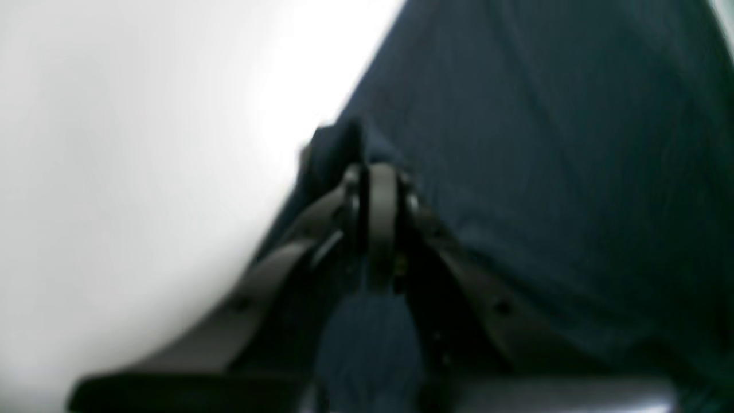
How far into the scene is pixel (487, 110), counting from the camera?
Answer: Pixel (487, 110) sits about 222 mm away.
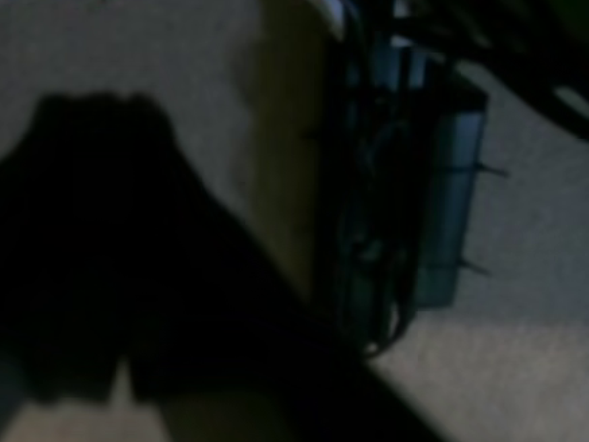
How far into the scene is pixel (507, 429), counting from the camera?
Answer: Pixel (507, 429) sits about 914 mm away.
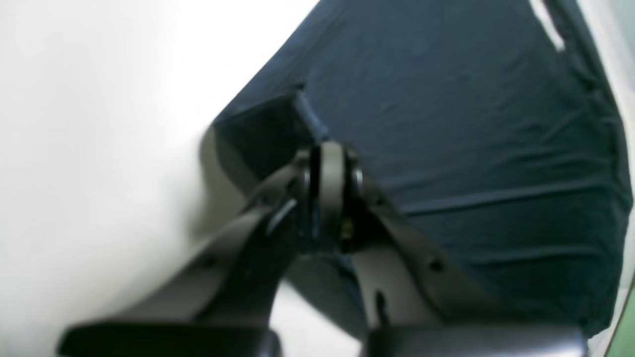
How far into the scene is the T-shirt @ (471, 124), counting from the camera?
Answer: The T-shirt @ (471, 124) sits about 312 mm away.
